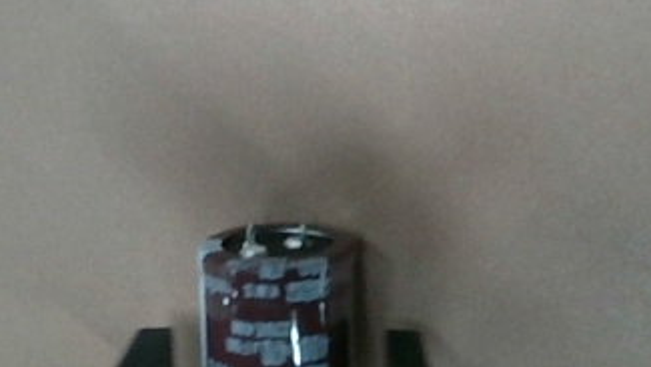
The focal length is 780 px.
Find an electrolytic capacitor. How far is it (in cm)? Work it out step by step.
Location: (275, 277)
Opposite edges: (205, 364), (349, 364)
Apparent span = 349 - 205 = 144 px
True span ≈ 2.7 cm
Depth = focal length * true span / apparent span = 780 * 2.7 / 144 = 14.6 cm
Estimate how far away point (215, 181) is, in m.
0.164
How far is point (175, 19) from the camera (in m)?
0.161
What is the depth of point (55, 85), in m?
0.166
